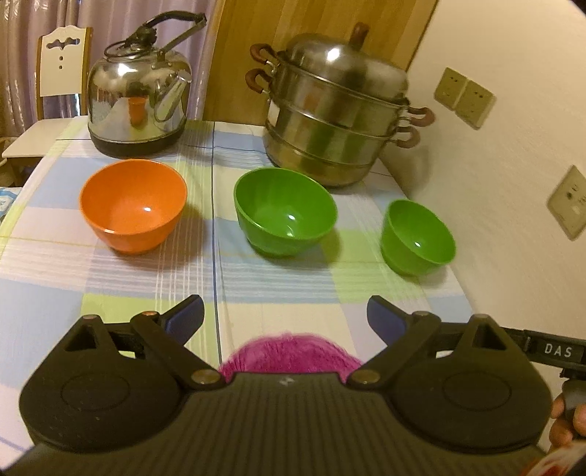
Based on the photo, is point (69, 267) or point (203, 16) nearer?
point (69, 267)

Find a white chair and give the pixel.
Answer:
[62, 62]

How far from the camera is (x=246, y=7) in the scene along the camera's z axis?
453 mm

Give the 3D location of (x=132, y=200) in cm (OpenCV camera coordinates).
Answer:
(-23.5, -4.8, 37.1)

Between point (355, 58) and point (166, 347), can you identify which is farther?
point (355, 58)

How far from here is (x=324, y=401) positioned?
0.168ft

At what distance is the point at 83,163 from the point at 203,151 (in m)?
0.264

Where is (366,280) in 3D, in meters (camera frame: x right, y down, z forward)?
(0.130, 0.079, 0.425)

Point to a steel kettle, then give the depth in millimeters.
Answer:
[139, 98], 397 millimeters

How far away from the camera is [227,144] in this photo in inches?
23.38

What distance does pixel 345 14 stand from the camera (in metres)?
0.492

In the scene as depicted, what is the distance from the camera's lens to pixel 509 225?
379 mm

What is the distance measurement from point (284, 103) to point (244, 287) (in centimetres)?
33.1

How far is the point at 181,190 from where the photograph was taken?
35.3 centimetres

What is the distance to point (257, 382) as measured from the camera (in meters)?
0.058

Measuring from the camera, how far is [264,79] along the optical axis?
558mm

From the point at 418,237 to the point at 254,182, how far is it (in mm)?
328

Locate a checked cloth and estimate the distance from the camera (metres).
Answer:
[256, 293], 0.359 metres

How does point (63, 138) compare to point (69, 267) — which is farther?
point (63, 138)

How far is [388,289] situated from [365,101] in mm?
321

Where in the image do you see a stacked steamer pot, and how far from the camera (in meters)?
[337,113], 0.436 meters
